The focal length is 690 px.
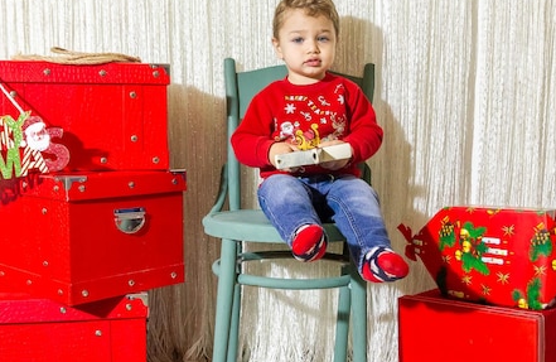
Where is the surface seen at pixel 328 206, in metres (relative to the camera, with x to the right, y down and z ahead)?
(0.10, 0.05, 1.33)

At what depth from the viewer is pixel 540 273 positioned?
1262mm

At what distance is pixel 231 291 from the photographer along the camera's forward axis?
1292mm

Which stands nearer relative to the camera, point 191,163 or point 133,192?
point 133,192

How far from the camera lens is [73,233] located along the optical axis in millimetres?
1269

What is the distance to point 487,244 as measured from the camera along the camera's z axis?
1.31 metres

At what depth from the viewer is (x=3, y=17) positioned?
64.1 inches

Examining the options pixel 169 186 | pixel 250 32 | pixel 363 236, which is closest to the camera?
pixel 363 236

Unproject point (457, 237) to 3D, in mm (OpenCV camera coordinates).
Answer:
(348, 111, 1346)

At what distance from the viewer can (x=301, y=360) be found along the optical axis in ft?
5.37

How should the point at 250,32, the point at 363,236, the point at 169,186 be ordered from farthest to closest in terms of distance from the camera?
the point at 250,32 → the point at 169,186 → the point at 363,236

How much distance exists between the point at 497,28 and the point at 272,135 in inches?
23.6

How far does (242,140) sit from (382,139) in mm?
328

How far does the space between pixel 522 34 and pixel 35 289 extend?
1185mm

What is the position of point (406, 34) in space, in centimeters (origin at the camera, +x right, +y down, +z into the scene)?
(30, -34, 160)

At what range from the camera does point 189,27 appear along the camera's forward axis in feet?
5.44

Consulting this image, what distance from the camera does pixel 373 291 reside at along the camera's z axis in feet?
5.34

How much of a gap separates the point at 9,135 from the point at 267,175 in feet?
1.66

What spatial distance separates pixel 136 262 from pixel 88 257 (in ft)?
0.36

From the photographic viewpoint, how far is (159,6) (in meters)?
1.65

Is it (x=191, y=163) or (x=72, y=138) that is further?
(x=191, y=163)

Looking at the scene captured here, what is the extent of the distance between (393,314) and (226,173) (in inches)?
20.4

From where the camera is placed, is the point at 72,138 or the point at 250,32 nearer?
the point at 72,138
